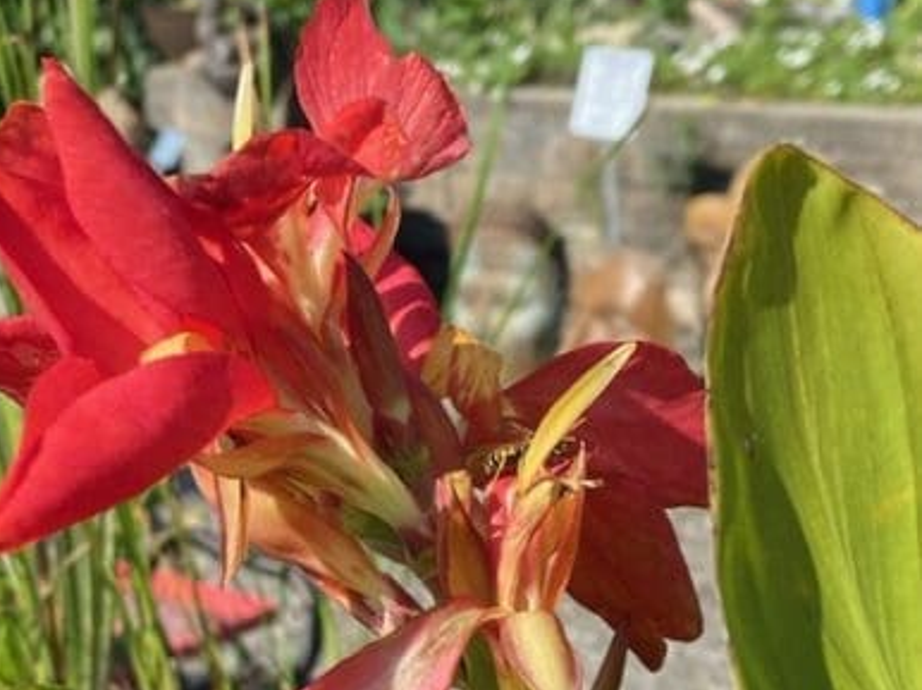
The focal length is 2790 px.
Q: For a two-finger grasp, how wide is the plastic plant tag?
A. 0.06 meters B. 0.09 meters
A: B
Q: Camera-to-red canna flower near (328, 426) range?
A. 0.63 meters B. 0.39 meters C. 1.04 meters D. 0.24 meters
A: A
